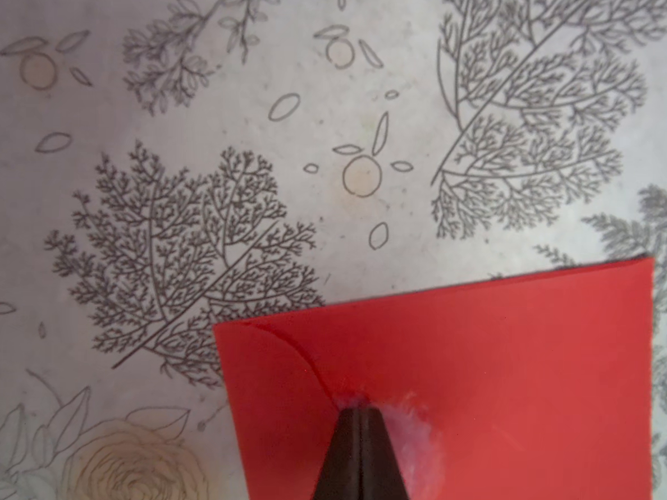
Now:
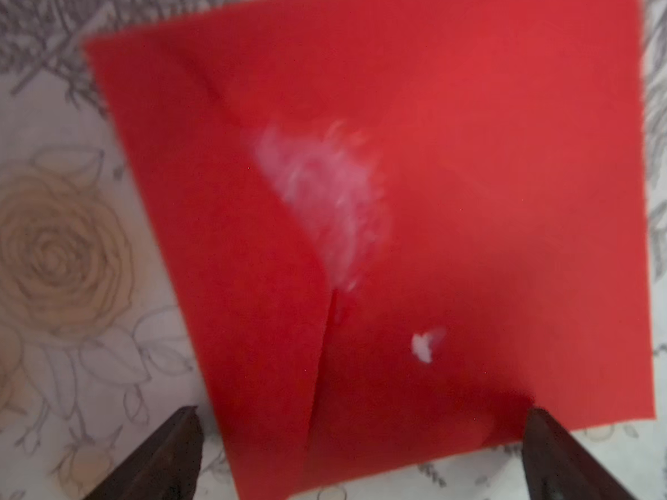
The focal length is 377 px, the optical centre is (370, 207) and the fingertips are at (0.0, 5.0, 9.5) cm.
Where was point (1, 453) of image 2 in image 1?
out of view
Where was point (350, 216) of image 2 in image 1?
[411, 460]
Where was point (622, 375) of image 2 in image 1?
out of view
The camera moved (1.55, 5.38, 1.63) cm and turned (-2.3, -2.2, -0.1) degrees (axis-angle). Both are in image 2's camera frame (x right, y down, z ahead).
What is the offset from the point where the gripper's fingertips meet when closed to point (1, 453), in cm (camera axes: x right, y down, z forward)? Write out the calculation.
Match in image 1: out of view, so can't triangulate
Depth ≈ 9.6 cm
Right of the camera ≈ -9.4 cm
Down from the camera ≈ 5.9 cm
Offset = (right, down, depth) - fingertips = (-9.4, 5.9, 9.6) - (0.0, 5.0, 9.5) = (-9.4, 0.9, 0.1) cm
Would the fingertips close on that exact spot? no
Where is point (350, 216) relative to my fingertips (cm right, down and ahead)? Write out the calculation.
Match in image 1: (411, 460)
Lens distortion: small
With the camera's turn undone = (411, 460) rotated by (2.3, 2.2, 0.1) degrees = (424, 440)
Shift in y = 440 - 216 = 224 px
Pixels from centre = 440 - 207 = 233 px
Depth = (focal length · move down - pixels from centre · move ahead) / shift = (377 · 5.38 - 233 · 1.63) / 224 = (2028.26 - 379.79) / 224 = 1648.47 / 224 = 7.4 cm
Right of the camera = (x - centre x) · depth / focal length = (350 - 370) · 7.4 / 377 = -0.4 cm
Down from the camera = (y - centre y) · depth / focal length = (216 - 207) · 7.4 / 377 = 0.2 cm
Offset = (right, down, depth) - fingertips = (-0.4, 0.2, 7.4) - (0.0, 5.0, 9.5) = (-0.4, -4.8, -2.1) cm
Would the fingertips close on that exact spot? no
